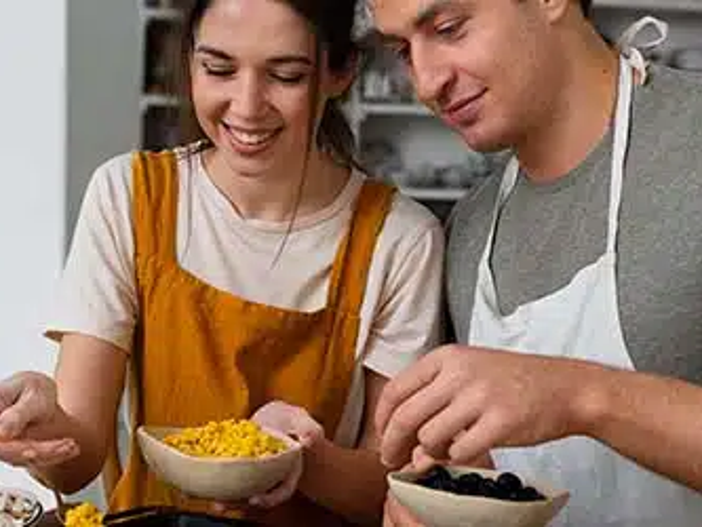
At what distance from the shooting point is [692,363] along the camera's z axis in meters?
1.20

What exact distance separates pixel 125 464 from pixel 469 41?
606 millimetres

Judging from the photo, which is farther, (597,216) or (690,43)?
(690,43)

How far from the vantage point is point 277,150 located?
1.36 meters

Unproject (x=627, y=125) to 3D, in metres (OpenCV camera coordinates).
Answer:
(0.24, -0.12, 1.24)

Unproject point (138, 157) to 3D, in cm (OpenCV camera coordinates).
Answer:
(-22, -11, 144)

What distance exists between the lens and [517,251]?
4.38 feet

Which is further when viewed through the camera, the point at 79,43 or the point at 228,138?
the point at 79,43

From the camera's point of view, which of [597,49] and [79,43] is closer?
[597,49]

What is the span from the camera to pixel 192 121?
1432 mm

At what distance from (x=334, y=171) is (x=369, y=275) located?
0.42 feet

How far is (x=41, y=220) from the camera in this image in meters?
2.40

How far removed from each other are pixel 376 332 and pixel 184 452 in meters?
0.34

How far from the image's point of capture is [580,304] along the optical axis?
1.23 metres

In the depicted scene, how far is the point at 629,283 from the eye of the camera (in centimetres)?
120

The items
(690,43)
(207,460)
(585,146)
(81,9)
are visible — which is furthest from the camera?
(690,43)

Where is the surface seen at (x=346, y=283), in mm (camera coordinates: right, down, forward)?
(-4, 20, 1401)

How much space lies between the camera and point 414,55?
1213 millimetres

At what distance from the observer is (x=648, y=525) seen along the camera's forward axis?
48.5 inches

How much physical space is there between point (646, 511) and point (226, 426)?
0.38 metres

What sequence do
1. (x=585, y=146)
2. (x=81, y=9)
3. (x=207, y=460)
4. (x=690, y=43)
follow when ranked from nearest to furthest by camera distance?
(x=207, y=460) < (x=585, y=146) < (x=81, y=9) < (x=690, y=43)

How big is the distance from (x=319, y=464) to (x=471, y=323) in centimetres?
22

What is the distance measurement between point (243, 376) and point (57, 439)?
0.22 m
